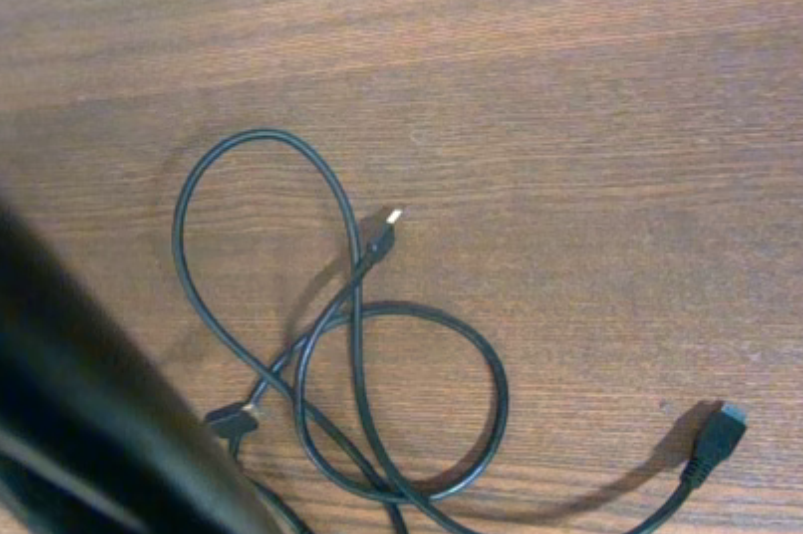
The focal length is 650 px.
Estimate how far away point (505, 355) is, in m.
0.337
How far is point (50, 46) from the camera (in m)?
0.475
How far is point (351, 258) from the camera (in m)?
0.372
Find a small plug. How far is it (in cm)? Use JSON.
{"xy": [724, 429], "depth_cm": 30.0}
